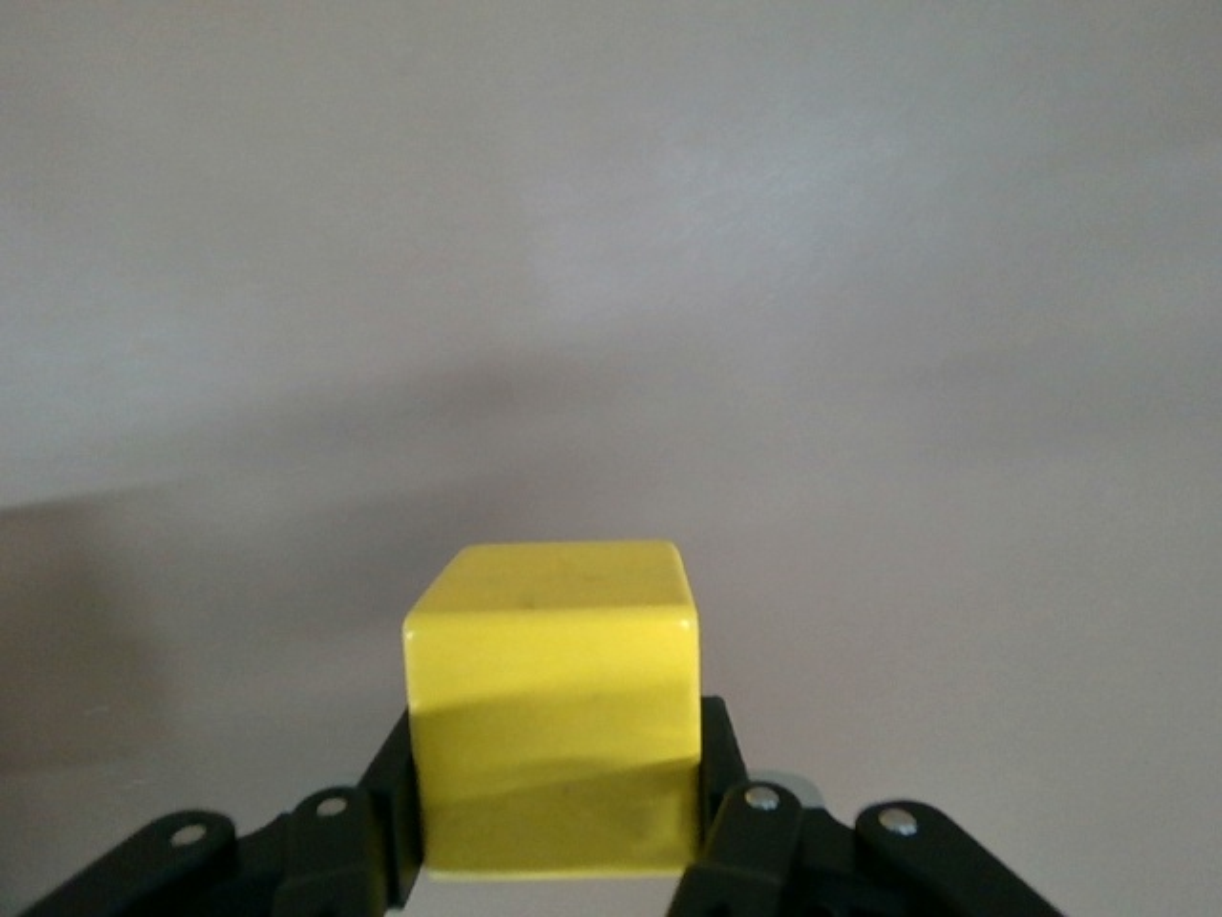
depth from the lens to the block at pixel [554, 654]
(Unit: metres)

0.123 metres.

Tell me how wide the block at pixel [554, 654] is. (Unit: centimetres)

Best guess: 4.9 centimetres.

